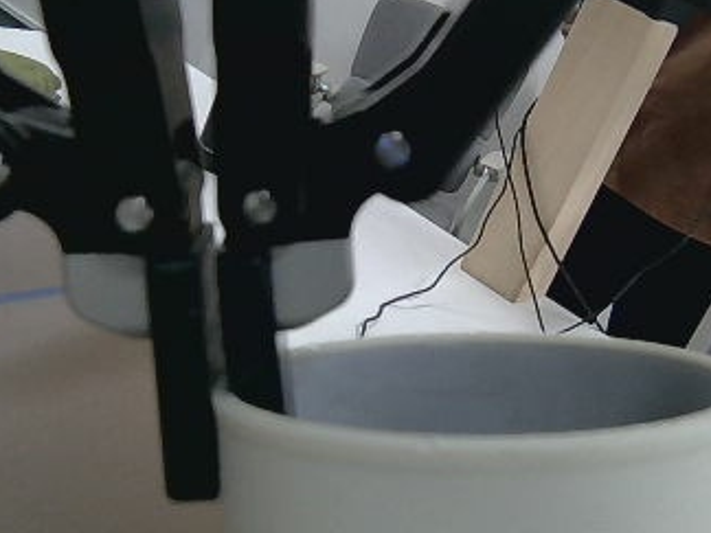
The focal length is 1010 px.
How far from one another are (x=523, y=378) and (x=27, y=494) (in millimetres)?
381

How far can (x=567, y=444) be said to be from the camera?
0.122 m

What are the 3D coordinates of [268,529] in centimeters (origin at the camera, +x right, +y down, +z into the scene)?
(-1.2, 3.5, 13.8)

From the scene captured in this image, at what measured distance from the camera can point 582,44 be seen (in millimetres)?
1219

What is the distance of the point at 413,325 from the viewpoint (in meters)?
1.123

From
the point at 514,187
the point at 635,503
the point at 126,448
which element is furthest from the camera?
the point at 514,187

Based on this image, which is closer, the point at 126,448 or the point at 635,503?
the point at 635,503

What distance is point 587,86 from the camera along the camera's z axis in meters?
1.222

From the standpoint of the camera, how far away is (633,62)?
118.8 centimetres

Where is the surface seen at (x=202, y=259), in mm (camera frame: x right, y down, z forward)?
(-22, -1, 151)

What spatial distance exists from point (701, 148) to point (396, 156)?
4.890 feet

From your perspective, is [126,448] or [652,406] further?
[126,448]

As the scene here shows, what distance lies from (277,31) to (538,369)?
99 mm

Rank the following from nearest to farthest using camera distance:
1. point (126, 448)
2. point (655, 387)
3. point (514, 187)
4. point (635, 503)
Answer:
point (635, 503), point (655, 387), point (126, 448), point (514, 187)

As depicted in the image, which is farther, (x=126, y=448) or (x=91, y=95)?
(x=126, y=448)

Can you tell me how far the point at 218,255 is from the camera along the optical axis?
15.3cm

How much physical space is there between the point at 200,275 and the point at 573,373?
87 millimetres

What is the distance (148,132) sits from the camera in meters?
0.142

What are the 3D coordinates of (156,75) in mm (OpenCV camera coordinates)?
(-27, -26, 139)

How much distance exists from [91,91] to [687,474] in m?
0.094

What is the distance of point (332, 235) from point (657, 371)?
7.4 centimetres

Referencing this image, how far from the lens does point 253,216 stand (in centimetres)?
14.8

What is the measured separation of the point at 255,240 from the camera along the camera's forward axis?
150 millimetres
